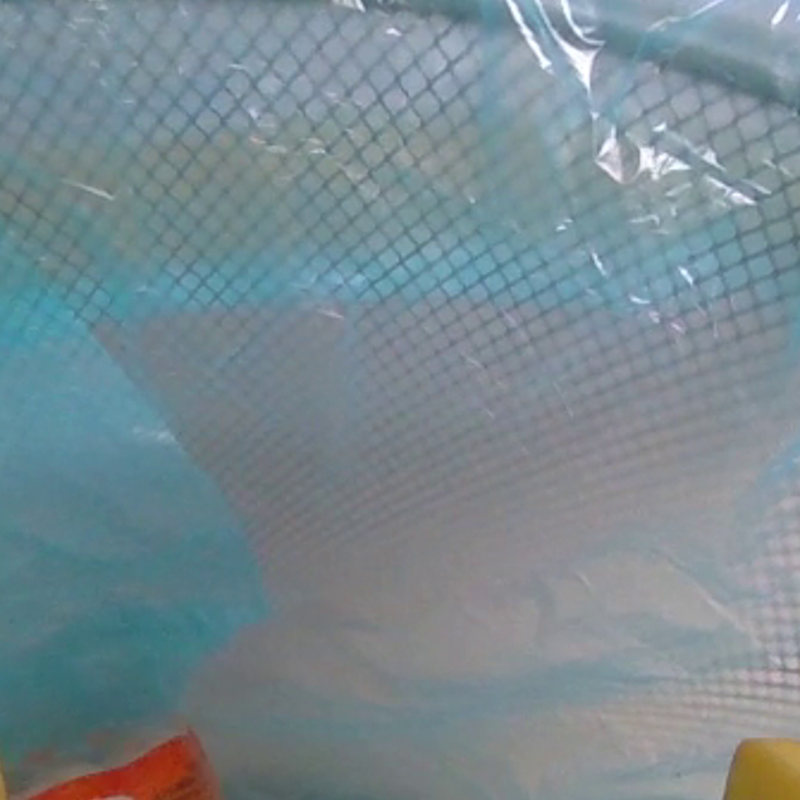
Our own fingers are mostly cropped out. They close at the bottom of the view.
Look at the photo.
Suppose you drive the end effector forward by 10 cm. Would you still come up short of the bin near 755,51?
no
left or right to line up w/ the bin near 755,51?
My answer: right.
